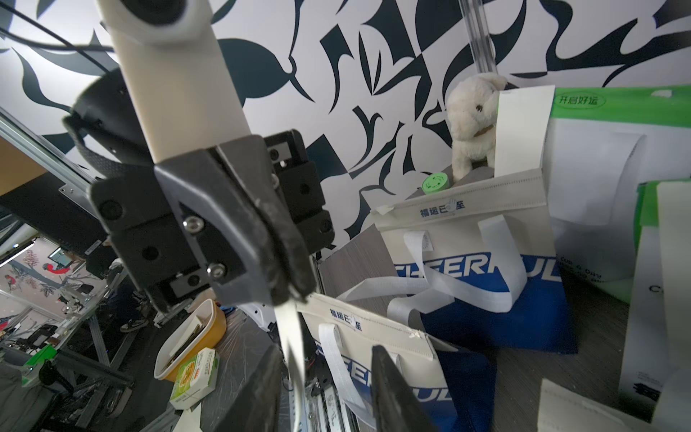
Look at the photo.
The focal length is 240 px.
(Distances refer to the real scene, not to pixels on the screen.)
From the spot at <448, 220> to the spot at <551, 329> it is 18.1 centimetres.
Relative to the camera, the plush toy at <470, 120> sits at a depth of 52.0 centimetres.
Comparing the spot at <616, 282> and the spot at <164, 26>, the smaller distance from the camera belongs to the spot at <164, 26>.
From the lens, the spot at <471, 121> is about 52.1 centimetres away.
